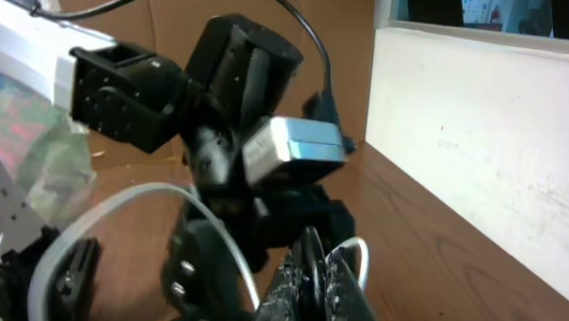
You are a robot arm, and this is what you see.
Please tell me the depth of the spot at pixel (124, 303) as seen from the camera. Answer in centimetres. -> 55
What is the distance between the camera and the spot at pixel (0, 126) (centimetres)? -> 89
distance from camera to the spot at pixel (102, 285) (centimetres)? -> 58
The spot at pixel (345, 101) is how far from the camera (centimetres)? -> 107
